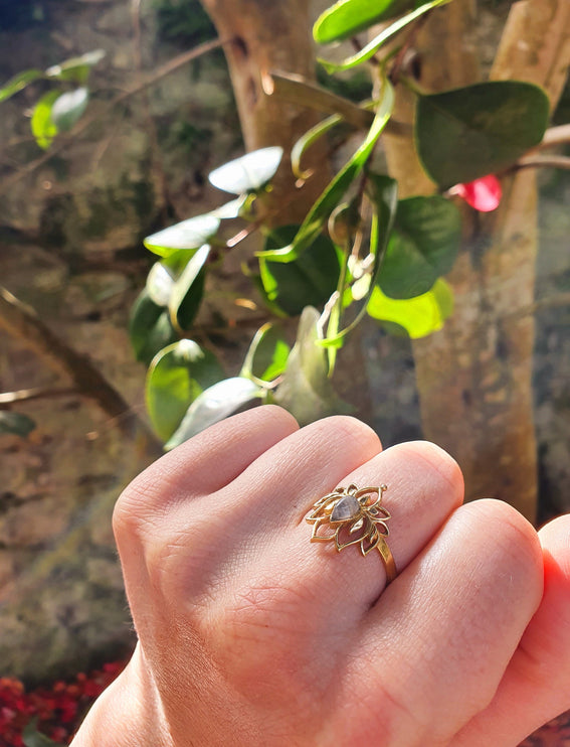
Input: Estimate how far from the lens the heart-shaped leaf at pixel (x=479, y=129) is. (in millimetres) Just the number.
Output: 421
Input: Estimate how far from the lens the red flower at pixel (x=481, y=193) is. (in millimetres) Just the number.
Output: 505
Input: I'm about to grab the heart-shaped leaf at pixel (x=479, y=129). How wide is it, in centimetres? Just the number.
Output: 4.0
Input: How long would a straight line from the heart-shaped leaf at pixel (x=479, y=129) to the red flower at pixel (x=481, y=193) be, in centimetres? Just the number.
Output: 8.6
